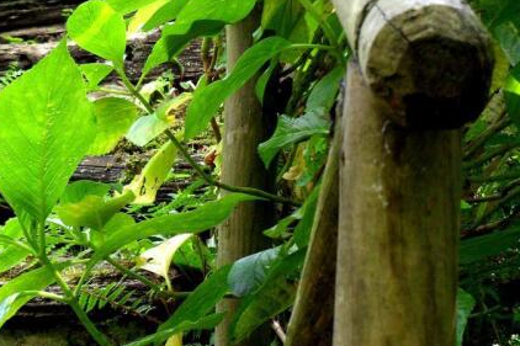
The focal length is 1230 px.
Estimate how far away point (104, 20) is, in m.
1.228
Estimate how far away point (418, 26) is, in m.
0.906
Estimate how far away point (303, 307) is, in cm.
107.6
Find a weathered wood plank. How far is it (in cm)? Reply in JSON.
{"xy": [15, 8], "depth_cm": 355.1}
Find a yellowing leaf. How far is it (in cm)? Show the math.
Location: (162, 256)
Endpoints: (147, 270), (190, 234)
Span in the image = √((190 − 147)² + (270 − 234)²) = 56 px
Real span ≈ 6.8 cm
Depth = focal length × real span ÷ span in the image = 1230 × 6.8 ÷ 56 = 149.4 cm
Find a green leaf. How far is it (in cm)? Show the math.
Location: (38, 134)
Endpoints: (17, 214), (63, 42)
Span in the image = √((63 − 17)² + (214 − 42)²) = 178 px
Real span ≈ 15.9 cm
Depth = focal length × real span ÷ span in the image = 1230 × 15.9 ÷ 178 = 109.9 cm
